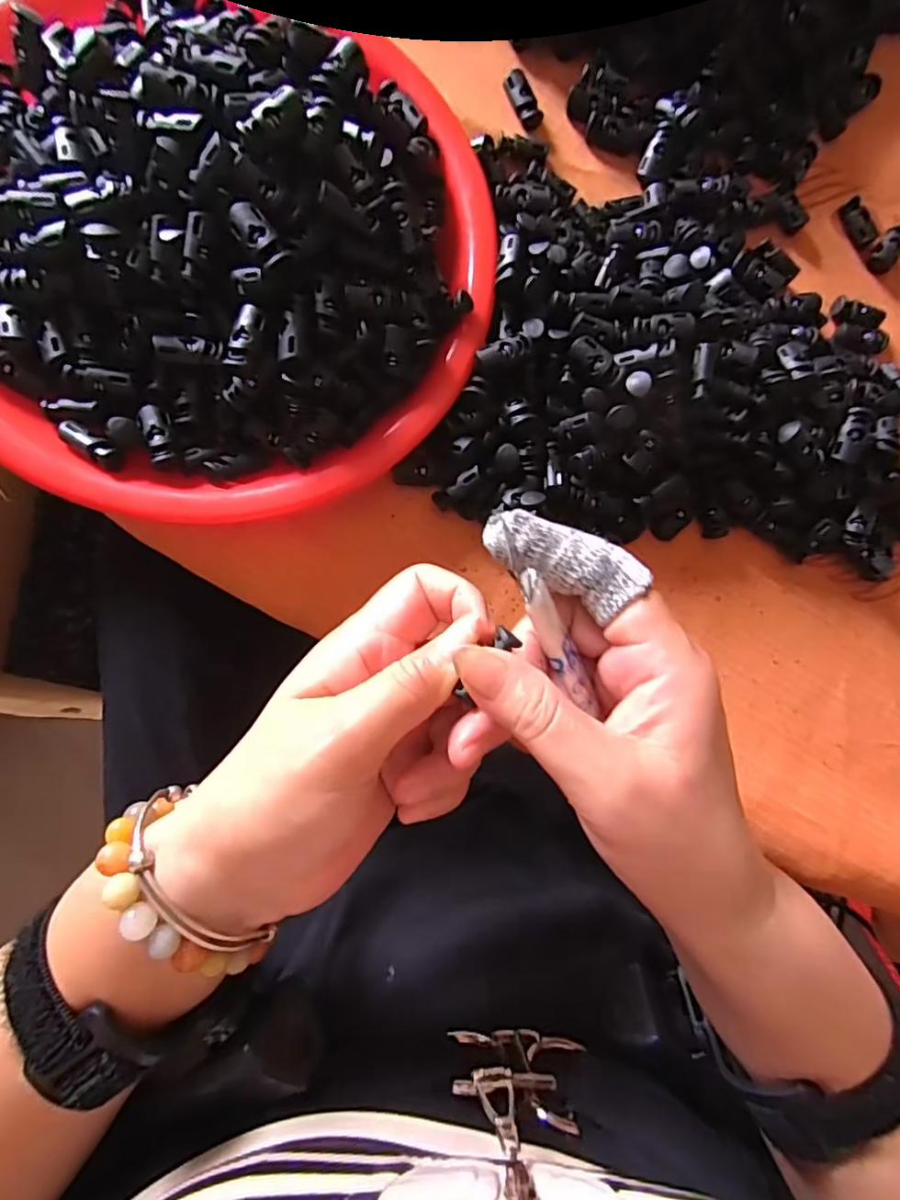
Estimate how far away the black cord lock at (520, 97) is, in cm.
30.0
